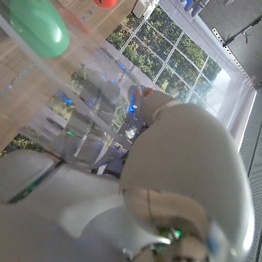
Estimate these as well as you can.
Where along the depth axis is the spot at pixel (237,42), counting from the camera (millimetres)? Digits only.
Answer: 1822
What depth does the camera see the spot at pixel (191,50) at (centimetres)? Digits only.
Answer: 91
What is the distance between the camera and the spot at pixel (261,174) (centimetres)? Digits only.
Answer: 137
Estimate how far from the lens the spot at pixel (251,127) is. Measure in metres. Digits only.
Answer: 1.74
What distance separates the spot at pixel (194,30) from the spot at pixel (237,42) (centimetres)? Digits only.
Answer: 129
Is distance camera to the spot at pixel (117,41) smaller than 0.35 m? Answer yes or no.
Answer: no
